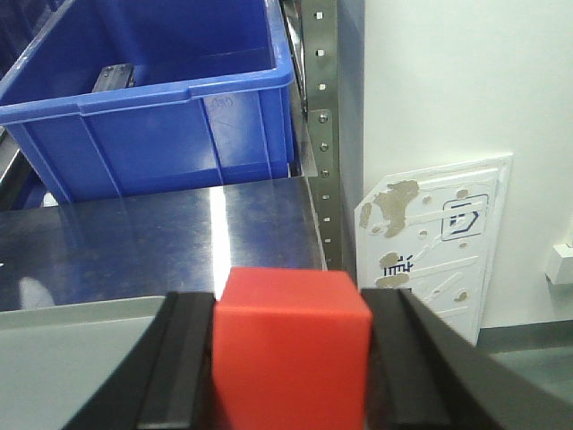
the surface at x=254, y=216 camera distance (inches):
19.7
line length the small bright red cube block at x=291, y=345 to the surface at x=187, y=414 (inches):
0.9
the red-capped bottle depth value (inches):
Red-capped bottle not visible
camera range to the surface at x=520, y=235 (inches):
39.0
